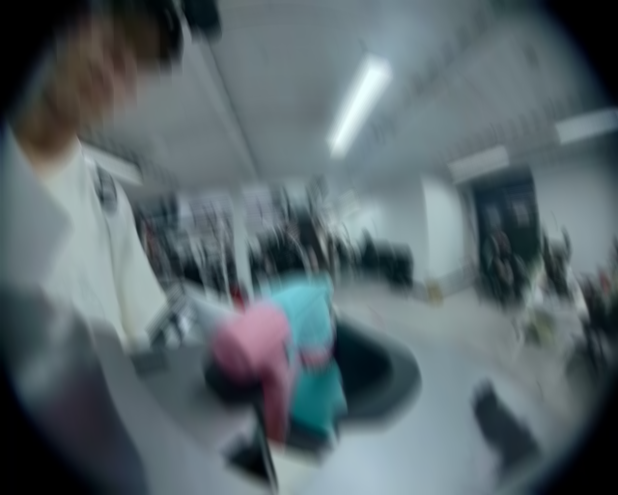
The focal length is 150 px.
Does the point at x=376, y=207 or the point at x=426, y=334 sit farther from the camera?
Looking at the point at x=376, y=207 and the point at x=426, y=334, the one further back is the point at x=376, y=207.
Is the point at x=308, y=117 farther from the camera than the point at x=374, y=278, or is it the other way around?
Of the two, the point at x=308, y=117 and the point at x=374, y=278, the farther is the point at x=374, y=278.
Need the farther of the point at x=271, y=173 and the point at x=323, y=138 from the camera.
Of the point at x=271, y=173 and the point at x=323, y=138, the one sitting further away is the point at x=271, y=173.
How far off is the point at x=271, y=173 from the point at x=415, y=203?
The point at x=415, y=203 and the point at x=271, y=173 are 3.59 meters apart.
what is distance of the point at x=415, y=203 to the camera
The point at x=415, y=203 sits 3.07 meters from the camera.
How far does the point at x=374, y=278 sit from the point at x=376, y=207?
The distance of the point at x=376, y=207 from the point at x=374, y=278 is about 2.42 meters.
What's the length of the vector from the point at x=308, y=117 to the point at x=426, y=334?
In the real scene, the point at x=308, y=117 and the point at x=426, y=334 are separated by 3.52 meters, point to point.
